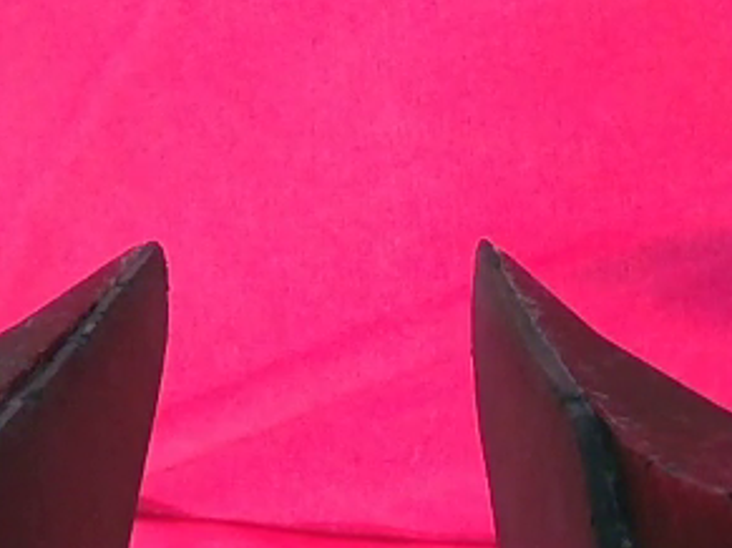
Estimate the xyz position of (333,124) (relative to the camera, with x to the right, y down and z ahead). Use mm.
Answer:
(-8, -36, 233)

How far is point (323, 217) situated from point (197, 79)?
4.7 centimetres

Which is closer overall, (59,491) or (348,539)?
(59,491)

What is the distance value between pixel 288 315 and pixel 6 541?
159 mm

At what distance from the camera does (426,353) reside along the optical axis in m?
0.23

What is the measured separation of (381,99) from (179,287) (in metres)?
0.07

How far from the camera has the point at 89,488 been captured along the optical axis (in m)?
0.11

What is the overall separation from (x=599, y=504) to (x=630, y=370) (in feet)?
0.09

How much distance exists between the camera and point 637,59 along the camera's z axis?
0.21m

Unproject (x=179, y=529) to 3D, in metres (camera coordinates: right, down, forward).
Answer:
(-0.047, 0.064, 0.259)

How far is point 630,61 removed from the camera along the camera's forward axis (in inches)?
8.37

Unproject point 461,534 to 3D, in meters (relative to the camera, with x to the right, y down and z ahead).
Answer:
(0.022, 0.060, 0.240)

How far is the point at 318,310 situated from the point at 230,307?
0.02m

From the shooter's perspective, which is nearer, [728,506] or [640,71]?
[728,506]

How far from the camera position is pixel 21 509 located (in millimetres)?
90

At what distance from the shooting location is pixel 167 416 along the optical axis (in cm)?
25.5

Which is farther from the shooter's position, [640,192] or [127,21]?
[127,21]

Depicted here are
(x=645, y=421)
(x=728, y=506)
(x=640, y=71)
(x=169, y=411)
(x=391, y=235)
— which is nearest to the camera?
(x=728, y=506)

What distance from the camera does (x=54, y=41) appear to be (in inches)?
9.81

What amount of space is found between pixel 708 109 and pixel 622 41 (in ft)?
0.08

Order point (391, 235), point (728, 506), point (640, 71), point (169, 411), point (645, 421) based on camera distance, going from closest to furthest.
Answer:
point (728, 506)
point (645, 421)
point (640, 71)
point (391, 235)
point (169, 411)

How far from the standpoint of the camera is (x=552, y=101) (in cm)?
21.9

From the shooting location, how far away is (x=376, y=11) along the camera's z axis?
225 millimetres
